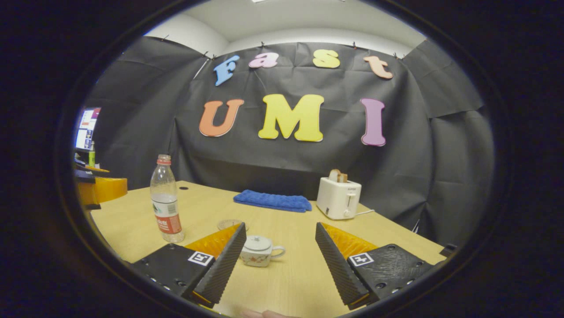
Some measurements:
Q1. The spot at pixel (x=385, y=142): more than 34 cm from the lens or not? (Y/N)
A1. Y

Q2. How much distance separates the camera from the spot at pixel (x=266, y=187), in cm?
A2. 85.4 cm

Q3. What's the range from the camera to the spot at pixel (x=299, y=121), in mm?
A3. 775 mm

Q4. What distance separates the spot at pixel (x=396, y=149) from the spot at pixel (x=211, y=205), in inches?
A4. 39.8 in

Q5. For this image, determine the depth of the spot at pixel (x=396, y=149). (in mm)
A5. 628 mm

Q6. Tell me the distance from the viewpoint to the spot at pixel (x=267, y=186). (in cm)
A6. 85.1 cm

